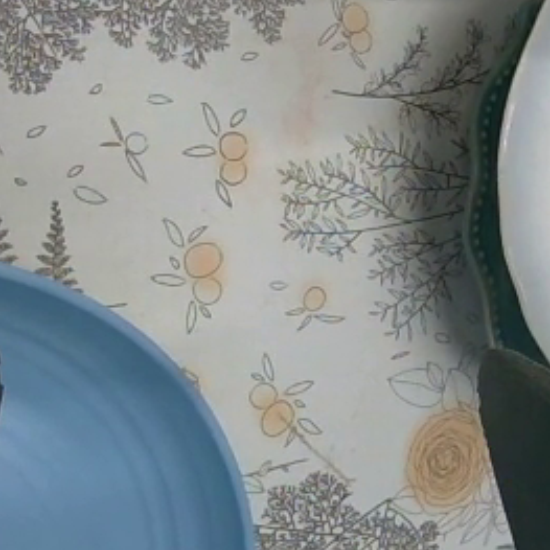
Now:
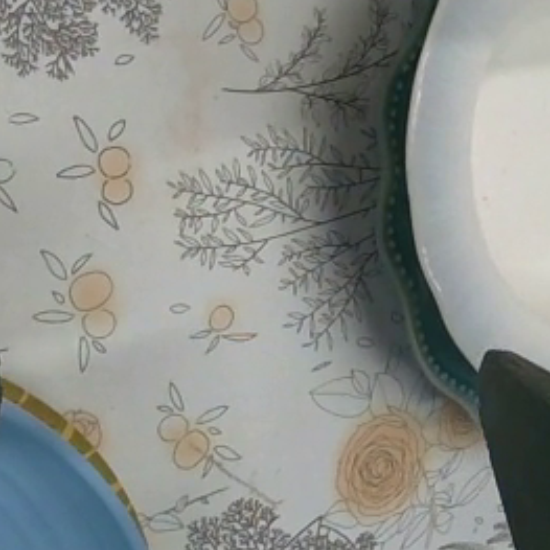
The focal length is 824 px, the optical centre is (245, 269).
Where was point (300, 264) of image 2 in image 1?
[388, 257]
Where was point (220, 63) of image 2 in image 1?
[332, 67]
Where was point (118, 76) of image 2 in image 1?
[243, 70]
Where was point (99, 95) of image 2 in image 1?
[225, 85]
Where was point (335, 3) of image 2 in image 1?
[436, 22]
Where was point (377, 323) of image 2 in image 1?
[454, 320]
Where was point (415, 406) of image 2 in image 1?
hidden
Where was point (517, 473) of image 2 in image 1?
on the gripper
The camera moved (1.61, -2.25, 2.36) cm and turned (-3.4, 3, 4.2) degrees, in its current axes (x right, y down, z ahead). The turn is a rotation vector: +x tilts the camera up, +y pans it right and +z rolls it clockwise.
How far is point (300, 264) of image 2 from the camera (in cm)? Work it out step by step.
In image 1: (388, 257)
Lens distortion: small
Corrected for the turn = (388, 257) rotated by (3.4, -3, -4.2) degrees = (341, 199)
Shift in y = 199 − 264 = -65 px
Pixels from centre = 199 − 269 = -70 px
Depth = (focal length × move down − pixels from centre × move ahead) / shift = (824 × (-2.25) − (-70) × 2.36) / (-65) = (-1854 − (-165.2)) / (-65) = -1688.8 / (-65) = 26.0 cm
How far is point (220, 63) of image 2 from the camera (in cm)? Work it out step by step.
In image 1: (332, 67)
Lens distortion: small
Corrected for the turn = (332, 67) rotated by (3.4, -3, -4.2) degrees = (273, 11)
Shift in x = 273 − 220 = 53 px
Pixels from centre = 273 − 245 = 28 px
Depth = (focal length × move right − pixels from centre × move ahead) / shift = (824 × 1.61 − 28 × 2.36) / 53 = (1326.64 − 66.08) / 53 = 1260.56 / 53 = 23.8 cm
